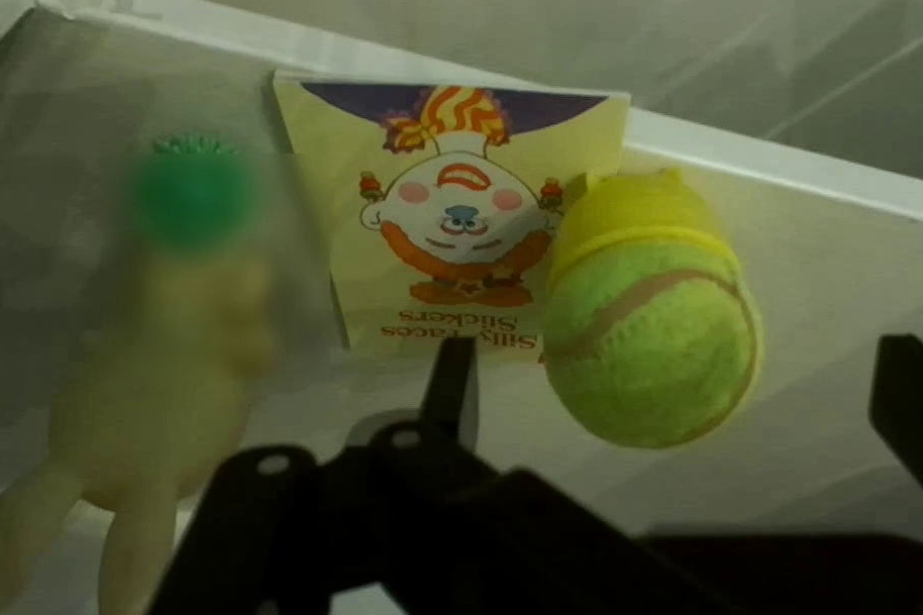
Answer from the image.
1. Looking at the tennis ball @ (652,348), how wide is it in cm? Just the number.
5.9
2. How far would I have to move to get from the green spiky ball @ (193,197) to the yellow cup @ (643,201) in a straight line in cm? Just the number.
13.5
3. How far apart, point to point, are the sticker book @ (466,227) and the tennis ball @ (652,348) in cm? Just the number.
9.4
